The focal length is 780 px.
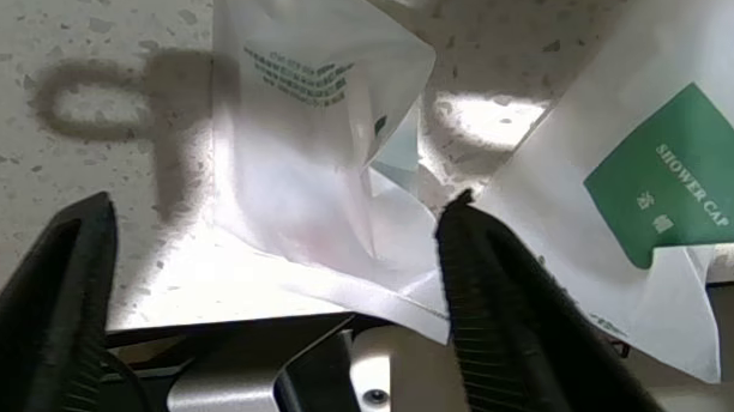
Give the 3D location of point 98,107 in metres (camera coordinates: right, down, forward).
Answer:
(-0.064, -0.024, 0.181)

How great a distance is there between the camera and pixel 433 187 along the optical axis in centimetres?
19.9

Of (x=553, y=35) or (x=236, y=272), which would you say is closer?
(x=553, y=35)

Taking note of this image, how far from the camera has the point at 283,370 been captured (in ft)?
1.103

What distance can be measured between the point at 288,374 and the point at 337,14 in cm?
20.8

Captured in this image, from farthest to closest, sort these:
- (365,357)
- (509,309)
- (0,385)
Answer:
1. (365,357)
2. (509,309)
3. (0,385)

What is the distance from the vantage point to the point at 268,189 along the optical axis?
0.640 feet

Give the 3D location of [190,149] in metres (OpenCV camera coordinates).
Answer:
(-0.044, -0.014, 0.190)

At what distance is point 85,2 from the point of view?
0.162m

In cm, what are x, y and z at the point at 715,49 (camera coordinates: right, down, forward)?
(6.0, -2.7, 15.4)

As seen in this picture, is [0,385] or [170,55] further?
[170,55]

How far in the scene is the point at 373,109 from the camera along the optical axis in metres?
0.179

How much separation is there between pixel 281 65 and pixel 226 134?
24 mm

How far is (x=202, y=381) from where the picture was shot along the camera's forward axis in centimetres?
34.0

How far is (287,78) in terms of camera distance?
17.5 cm

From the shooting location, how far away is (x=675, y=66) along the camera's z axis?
6.17 inches

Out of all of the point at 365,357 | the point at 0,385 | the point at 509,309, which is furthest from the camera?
the point at 365,357

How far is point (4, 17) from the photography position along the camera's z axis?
0.164m

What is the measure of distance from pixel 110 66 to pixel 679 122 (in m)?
0.116

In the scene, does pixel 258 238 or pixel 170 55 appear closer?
pixel 170 55

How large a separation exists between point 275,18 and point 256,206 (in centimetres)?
5.3

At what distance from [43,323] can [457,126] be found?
11.2 cm
